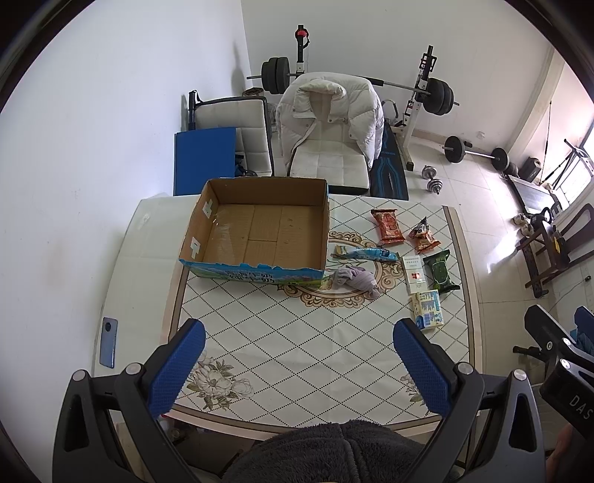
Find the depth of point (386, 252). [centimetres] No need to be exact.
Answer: approximately 56cm
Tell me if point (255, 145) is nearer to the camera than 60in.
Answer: yes
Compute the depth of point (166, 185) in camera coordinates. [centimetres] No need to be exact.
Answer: approximately 87cm
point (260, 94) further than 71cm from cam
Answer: yes
